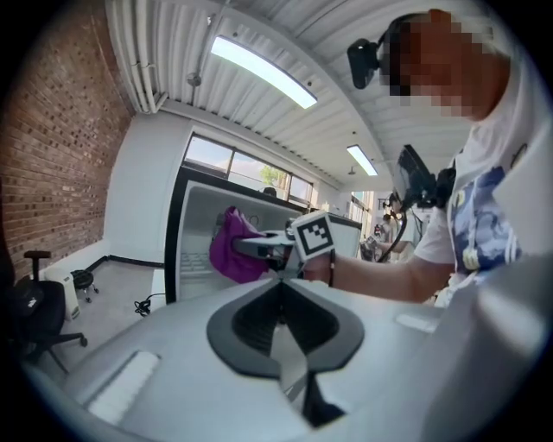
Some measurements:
Q: Say which is nearer to the lens: the fridge seen at (194,233) or the spot at pixel (301,99).
A: The fridge seen at (194,233)
Q: The cloth seen at (224,250) and the fridge seen at (194,233): distance?
A: Around 0.20 m
Q: Out of the cloth seen at (224,250) and the spot at pixel (300,318), which is closer in?
A: The spot at pixel (300,318)
Q: What's the z-distance of the spot at pixel (339,147) from the camera?
A: Around 2.23 m
Q: Estimate the distance from the camera to the spot at pixel (249,178).
A: Around 2.75 m
Q: Depth order question: does the spot at pixel (324,201) come after the spot at pixel (224,144) going away from the camera?
A: Yes
Q: Let me know the depth of the spot at pixel (240,151).
A: Around 2.52 m
Q: How far would I have to move to get from the spot at pixel (249,178) to the spot at pixel (224,144) in a straight line?
A: Around 0.87 m
